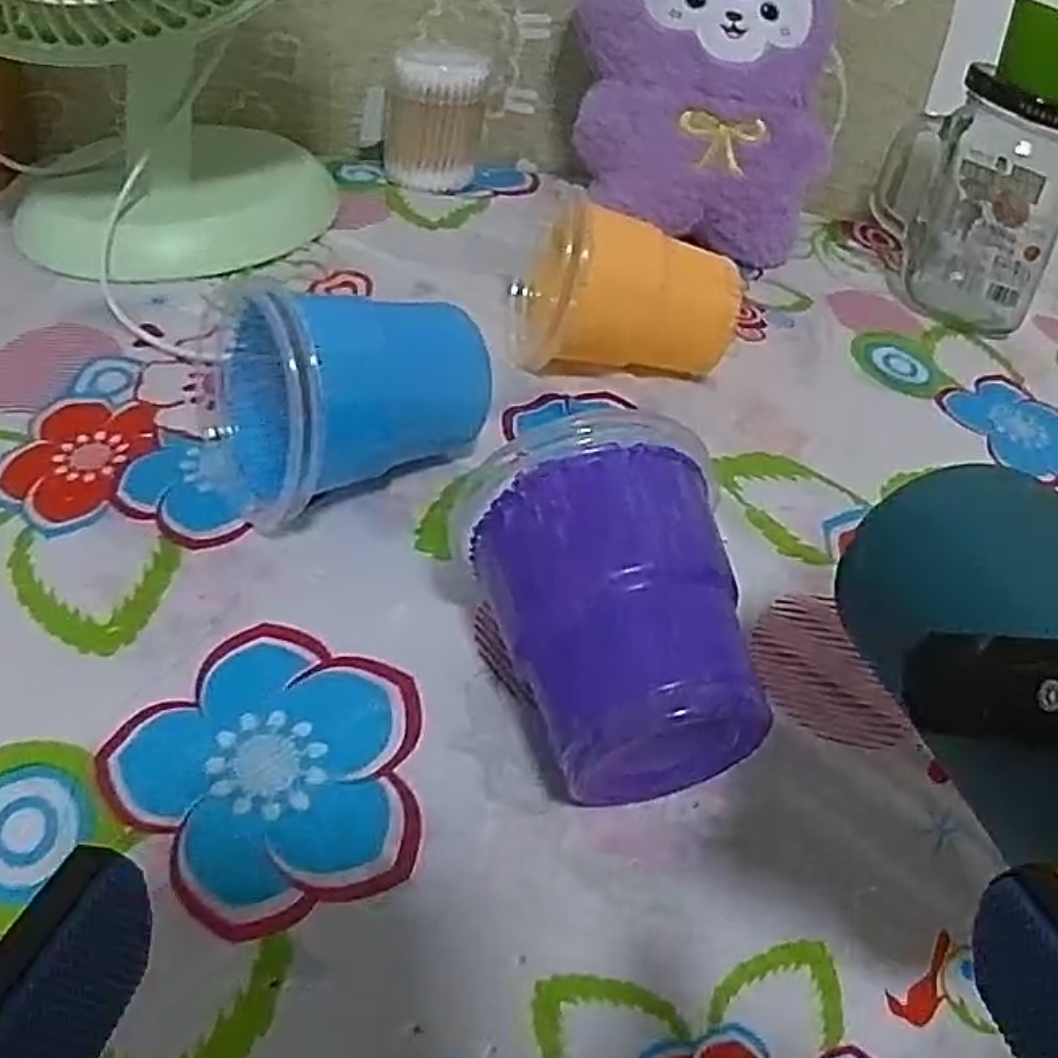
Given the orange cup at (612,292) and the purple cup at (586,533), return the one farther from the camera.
orange cup
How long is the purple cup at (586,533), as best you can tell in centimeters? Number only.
10.0
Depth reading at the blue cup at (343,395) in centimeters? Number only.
28.6
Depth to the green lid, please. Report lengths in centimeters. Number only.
41.1
